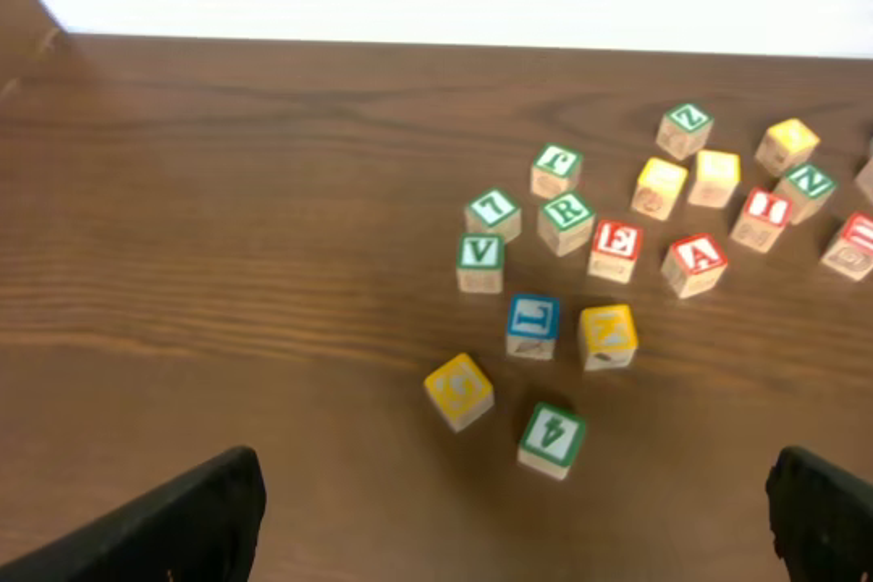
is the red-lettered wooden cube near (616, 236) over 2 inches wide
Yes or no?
No
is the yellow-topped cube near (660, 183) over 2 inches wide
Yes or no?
No
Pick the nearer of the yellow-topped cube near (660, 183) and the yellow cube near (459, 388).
The yellow cube
